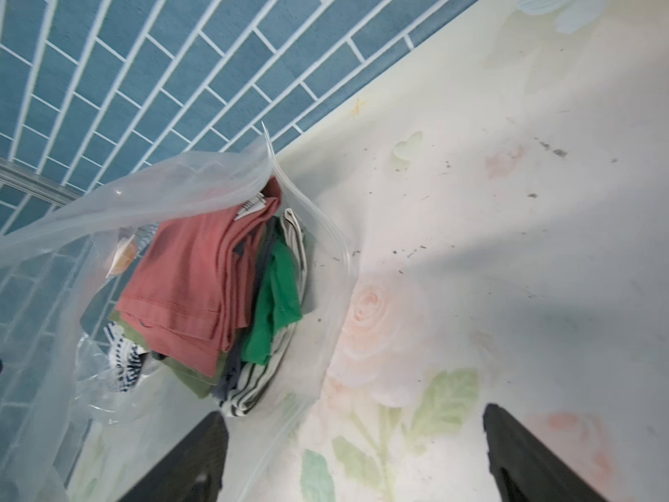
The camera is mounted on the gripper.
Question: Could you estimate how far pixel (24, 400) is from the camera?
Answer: approximately 23.0 inches

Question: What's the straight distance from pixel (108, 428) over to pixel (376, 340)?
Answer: approximately 22.0 inches

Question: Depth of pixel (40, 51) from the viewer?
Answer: approximately 17.5 inches

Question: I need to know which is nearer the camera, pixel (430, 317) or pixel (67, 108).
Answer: pixel (430, 317)

